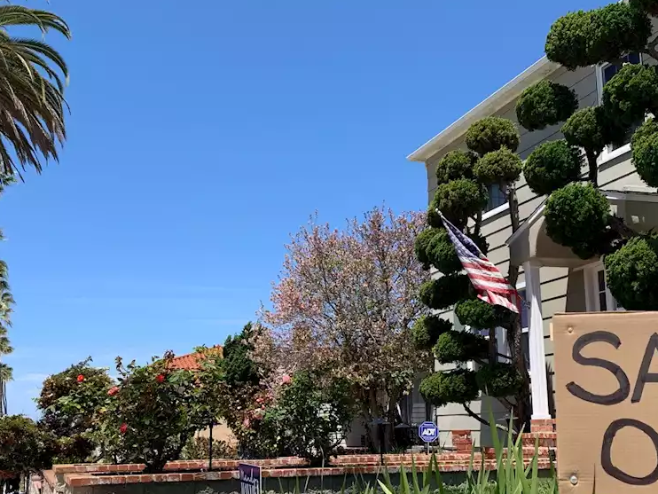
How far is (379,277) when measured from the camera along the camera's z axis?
2350 cm

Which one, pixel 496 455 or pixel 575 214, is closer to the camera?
pixel 496 455

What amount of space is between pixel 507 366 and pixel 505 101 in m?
5.82

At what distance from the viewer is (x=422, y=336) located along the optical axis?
15.3m

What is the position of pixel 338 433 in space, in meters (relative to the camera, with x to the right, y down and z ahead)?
(0.12, 2.42, 11.05)

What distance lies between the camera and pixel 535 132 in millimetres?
16530

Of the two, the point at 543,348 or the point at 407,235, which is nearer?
the point at 543,348

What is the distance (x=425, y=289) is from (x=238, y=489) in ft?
21.6

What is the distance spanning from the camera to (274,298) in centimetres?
2481

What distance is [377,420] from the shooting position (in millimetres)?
23675

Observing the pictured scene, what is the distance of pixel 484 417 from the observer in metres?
16.2

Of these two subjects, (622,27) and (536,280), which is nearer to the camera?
(622,27)

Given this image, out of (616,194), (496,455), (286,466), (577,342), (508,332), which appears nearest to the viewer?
(577,342)

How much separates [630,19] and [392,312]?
13680 millimetres

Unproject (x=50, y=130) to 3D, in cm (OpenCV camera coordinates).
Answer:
(-802, -332, 2497)

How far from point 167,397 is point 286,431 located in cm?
150

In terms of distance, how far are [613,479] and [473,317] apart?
37.6ft

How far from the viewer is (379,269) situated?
2364 cm

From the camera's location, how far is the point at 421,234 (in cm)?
1517

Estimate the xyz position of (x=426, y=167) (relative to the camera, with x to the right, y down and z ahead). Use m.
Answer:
(2.39, -1.93, 21.08)

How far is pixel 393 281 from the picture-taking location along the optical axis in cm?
2357

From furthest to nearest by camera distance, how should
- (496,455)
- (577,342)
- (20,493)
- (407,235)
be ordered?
(20,493) → (407,235) → (496,455) → (577,342)

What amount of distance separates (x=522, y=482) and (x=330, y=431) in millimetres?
7686
